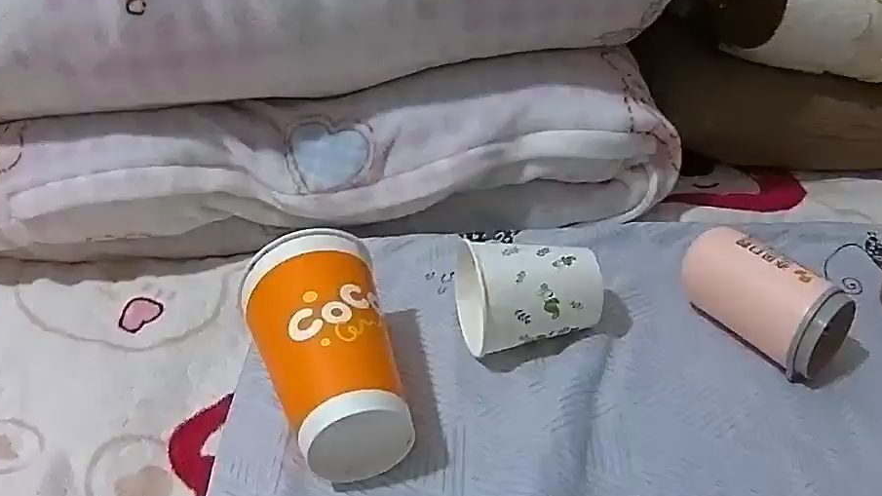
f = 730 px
<question>How long is it, the white paper cup seen at <517, 295>?</question>
<answer>96 mm</answer>
<question>Not the length, the width: how wide is the white paper cup seen at <517, 295>?</question>
<answer>59 mm</answer>
<question>What width must the gripper clear to close on the orange cup seen at <305, 299>?</question>
<answer>69 mm</answer>
<question>Between the pink tumbler seen at <782, 308> and the orange cup seen at <305, 299>, how far is it?</question>
<answer>283 mm</answer>
